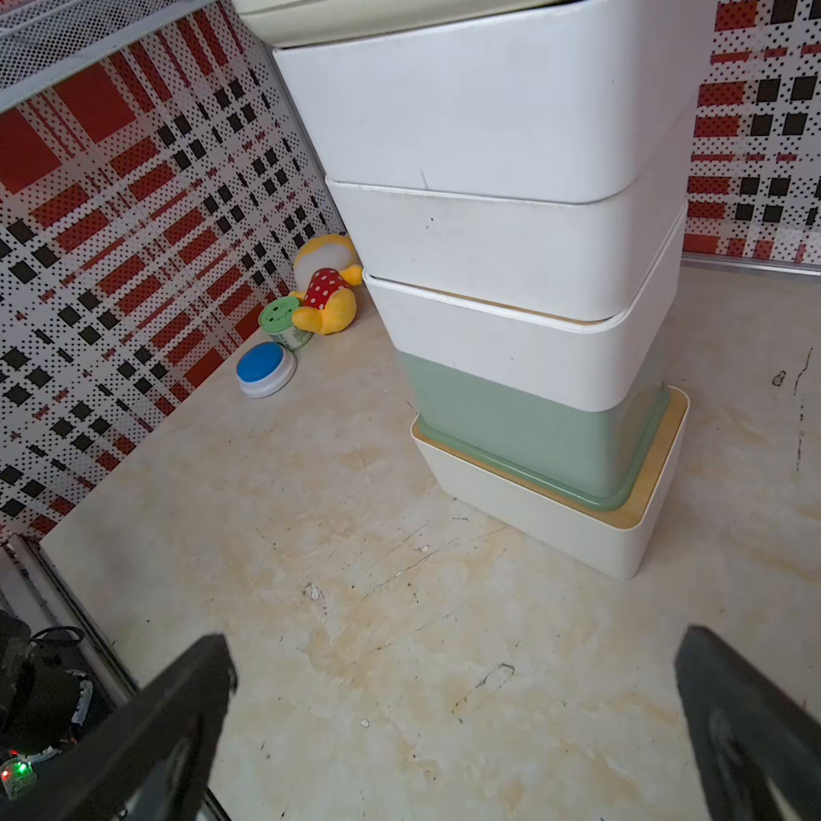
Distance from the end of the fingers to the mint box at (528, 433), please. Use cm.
23.5
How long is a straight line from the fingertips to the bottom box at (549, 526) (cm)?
30.6
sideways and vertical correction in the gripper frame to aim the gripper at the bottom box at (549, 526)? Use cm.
8.6 right, then 16.9 down
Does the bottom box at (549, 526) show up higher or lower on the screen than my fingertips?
higher
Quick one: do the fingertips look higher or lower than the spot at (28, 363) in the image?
lower
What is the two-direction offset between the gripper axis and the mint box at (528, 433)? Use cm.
5.7 right, then 7.2 down
